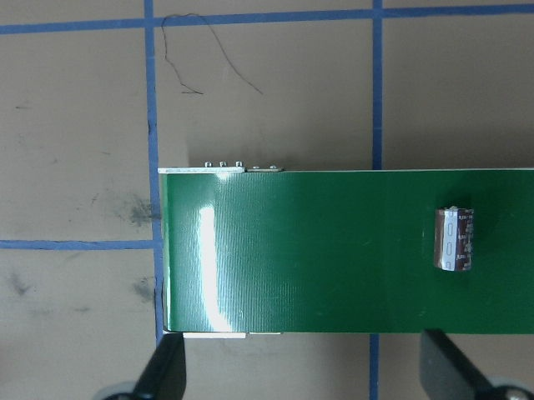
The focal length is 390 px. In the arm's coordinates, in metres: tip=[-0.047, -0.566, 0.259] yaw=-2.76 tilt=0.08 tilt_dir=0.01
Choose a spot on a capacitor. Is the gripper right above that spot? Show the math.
Capacitor: at (453, 235)
Going straight down, the gripper lands at: (298, 247)
Offset right in the picture ≈ 0.133 m
Offset up in the picture ≈ 0.015 m
Picture right, in the arm's axes = (cos(yaw), sin(yaw)) = (cos(-2.76), sin(-2.76)) = (-0.928, -0.372)
Picture up, in the arm's axes = (-sin(yaw), cos(yaw)) = (0.372, -0.928)
Move = offset right × picture right + offset up × picture up = 0.133 × (-0.928, -0.372) + 0.015 × (0.372, -0.928) = (-0.118, -0.063) m
New position = tip + move = (-0.047, -0.566) + (-0.118, -0.063) = (-0.165, -0.629) m
Distance to move = √((-0.118)² + (-0.063)²) = 0.134 m
Lined up (within 0.02 m)? 0.134 ≥ 0.02, so no
